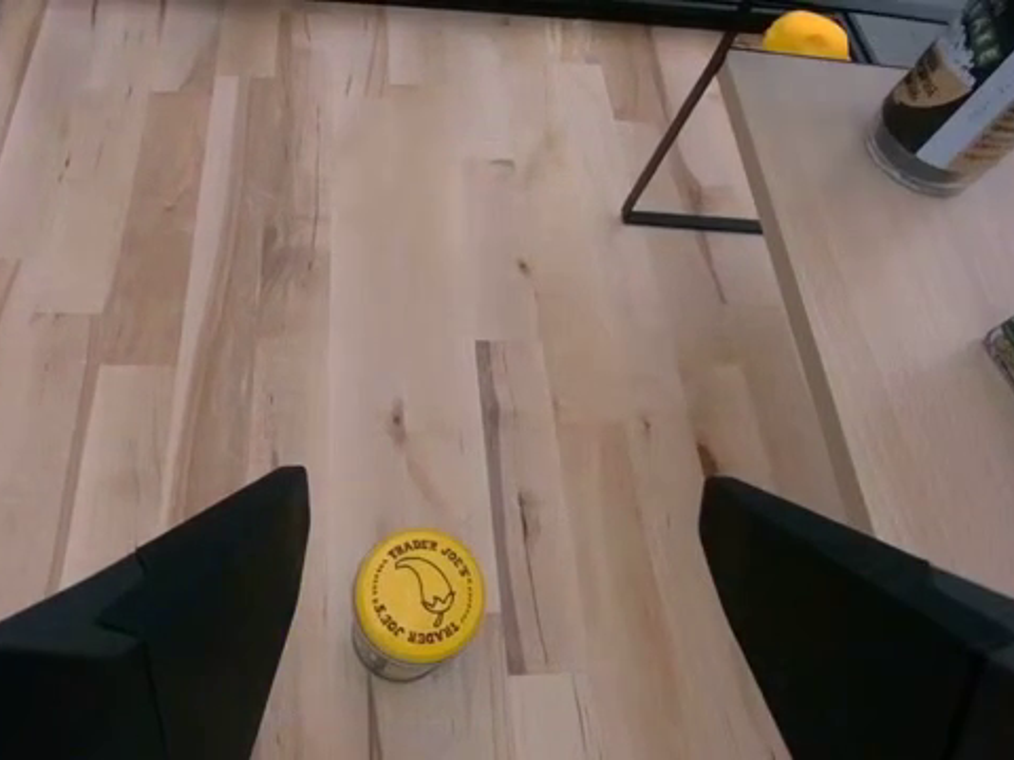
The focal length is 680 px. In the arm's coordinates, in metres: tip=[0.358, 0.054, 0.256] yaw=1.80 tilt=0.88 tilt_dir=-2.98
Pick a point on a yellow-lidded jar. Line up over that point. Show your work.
Yellow-lidded jar: at (421, 579)
Spot straight below the gripper: (436, 650)
Gap right in the picture ≈ -0.006 m
Gap up in the picture ≈ 0.024 m
Picture right, in the arm's axes = (cos(yaw), sin(yaw)) = (cos(1.80), sin(1.80)) = (-0.227, 0.974)
Picture up, in the arm's axes = (-sin(yaw), cos(yaw)) = (-0.974, -0.227)
Move = gap right × picture right + gap up × picture up = -0.006 × (-0.227, 0.974) + 0.024 × (-0.974, -0.227) = (-0.022, -0.011) m
Goal = tip + move = (0.358, 0.054) + (-0.022, -0.011) = (0.336, 0.043) m
Distance to move = √((-0.022)² + (-0.011)²) = 0.025 m
Lined up before moving (within 0.02 m)? 0.025 ≥ 0.02, so no
